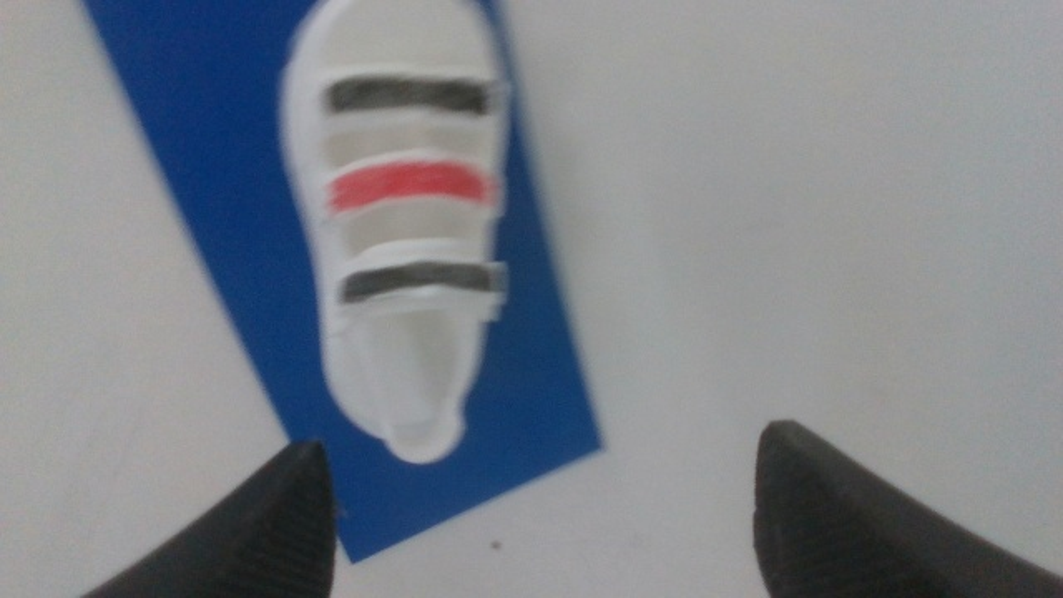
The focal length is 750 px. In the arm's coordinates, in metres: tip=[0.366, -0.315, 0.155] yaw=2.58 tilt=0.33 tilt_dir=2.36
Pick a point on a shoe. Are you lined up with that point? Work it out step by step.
Shoe: at (407, 210)
Where the gripper would land: (430, 276)
Offset right in the image ≈ -0.003 m
Offset up in the image ≈ 0.017 m
Image right, in the arm's axes = (cos(yaw), sin(yaw)) = (cos(2.58), sin(2.58)) = (-0.846, 0.533)
Image up, in the arm's axes = (-sin(yaw), cos(yaw)) = (-0.533, -0.846)
Move = offset right · image right + offset up · image up = -0.003 · (-0.846, 0.533) + 0.017 · (-0.533, -0.846) = (-0.007, -0.016) m
Target = tip + move = (0.366, -0.315) + (-0.007, -0.016) = (0.359, -0.331) m
Length of the move = √((-0.007)² + (-0.016)²) = 0.017 m
Lined up (within 0.02 m)? 0.017 < 0.02, so yes
